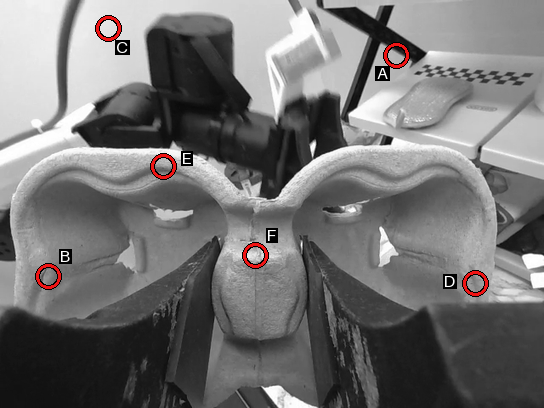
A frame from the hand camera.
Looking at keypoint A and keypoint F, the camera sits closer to keypoint F.
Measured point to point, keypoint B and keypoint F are 8.9 centimetres apart.
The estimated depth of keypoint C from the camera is 66.2 centimetres.
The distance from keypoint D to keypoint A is 79.8 centimetres.
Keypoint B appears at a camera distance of 13.4 centimetres.
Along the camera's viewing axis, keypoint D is 14.1 centimetres out.
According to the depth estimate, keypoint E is 11.4 centimetres from the camera.
